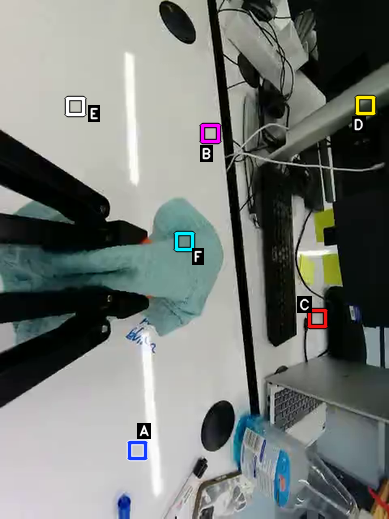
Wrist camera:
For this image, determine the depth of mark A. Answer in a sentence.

From the lens, mark A is about 284 millimeters away.

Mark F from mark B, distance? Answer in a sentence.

The 3D distance between mark F and mark B comes to 370 millimeters.

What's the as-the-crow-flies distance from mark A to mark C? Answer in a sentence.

Measured point to point, mark A and mark C are 606 millimeters apart.

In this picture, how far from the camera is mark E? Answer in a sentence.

In camera coordinates, mark E has a depth of 264 millimeters.

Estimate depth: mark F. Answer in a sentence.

The picture puts mark F at a depth of 154 millimeters.

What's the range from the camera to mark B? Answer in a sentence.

Mark B sits 409 millimeters from the camera.

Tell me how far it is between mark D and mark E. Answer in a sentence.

Measured point to point, mark D and mark E are 433 millimeters apart.

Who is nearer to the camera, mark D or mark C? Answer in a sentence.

Looking at mark D and mark C, the camera sits closer to mark D.

